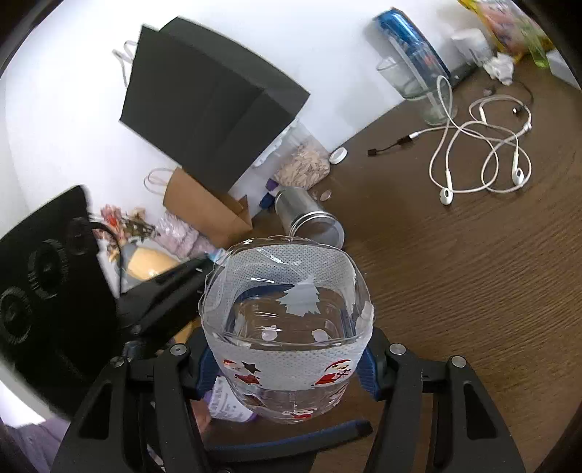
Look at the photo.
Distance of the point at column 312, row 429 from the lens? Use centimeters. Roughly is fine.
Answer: 15 centimeters
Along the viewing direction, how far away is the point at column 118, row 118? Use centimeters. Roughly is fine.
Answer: 43 centimeters
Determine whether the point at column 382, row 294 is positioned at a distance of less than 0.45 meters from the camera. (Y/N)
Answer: Y
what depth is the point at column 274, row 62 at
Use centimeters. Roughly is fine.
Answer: 33 centimeters
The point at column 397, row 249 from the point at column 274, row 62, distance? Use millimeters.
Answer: 408 millimeters
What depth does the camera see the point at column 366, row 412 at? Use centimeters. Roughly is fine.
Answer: 13 centimeters
